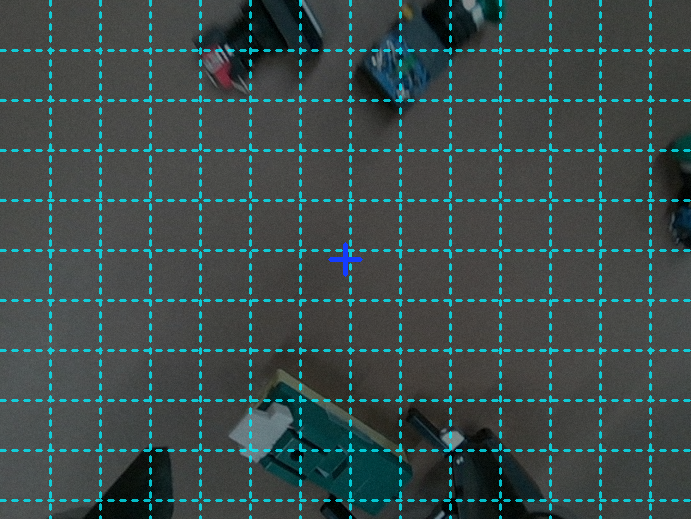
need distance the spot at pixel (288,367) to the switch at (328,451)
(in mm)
~62 mm

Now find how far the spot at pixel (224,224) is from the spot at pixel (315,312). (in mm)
Roughly 82 mm.

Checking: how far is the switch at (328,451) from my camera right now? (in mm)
The camera is 307 mm from the switch at (328,451).

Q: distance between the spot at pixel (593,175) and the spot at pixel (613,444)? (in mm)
My estimate is 226 mm.

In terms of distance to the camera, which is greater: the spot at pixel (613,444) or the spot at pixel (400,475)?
The spot at pixel (613,444), by depth.

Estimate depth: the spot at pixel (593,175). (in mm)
The camera is 329 mm from the spot at pixel (593,175).

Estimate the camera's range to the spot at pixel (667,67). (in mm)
315 mm or so.

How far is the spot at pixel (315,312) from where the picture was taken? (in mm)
That's 330 mm.

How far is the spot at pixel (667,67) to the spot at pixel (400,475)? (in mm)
I'd say 320 mm.

